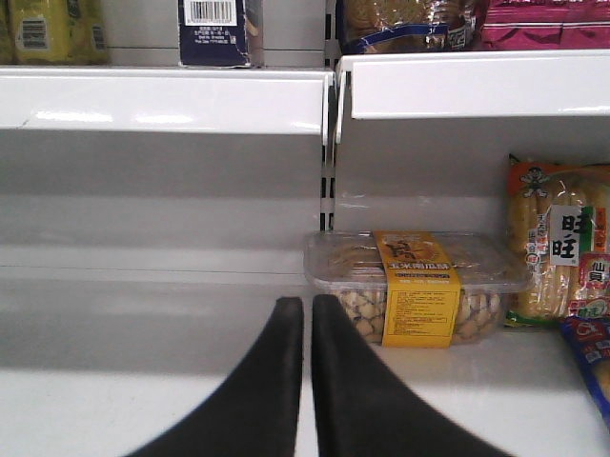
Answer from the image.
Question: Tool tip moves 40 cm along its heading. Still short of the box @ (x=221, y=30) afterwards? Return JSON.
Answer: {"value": false}

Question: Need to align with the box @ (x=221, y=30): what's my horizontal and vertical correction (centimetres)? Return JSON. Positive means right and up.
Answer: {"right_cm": -4.9, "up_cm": 7.3}

